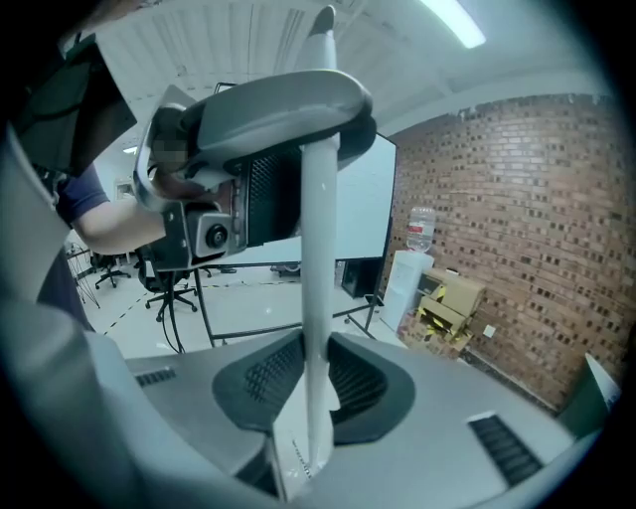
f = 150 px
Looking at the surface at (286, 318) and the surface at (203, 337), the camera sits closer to the surface at (203, 337).
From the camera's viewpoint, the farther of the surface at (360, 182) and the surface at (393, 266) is the surface at (393, 266).
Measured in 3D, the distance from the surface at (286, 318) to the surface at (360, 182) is 1.48 m.
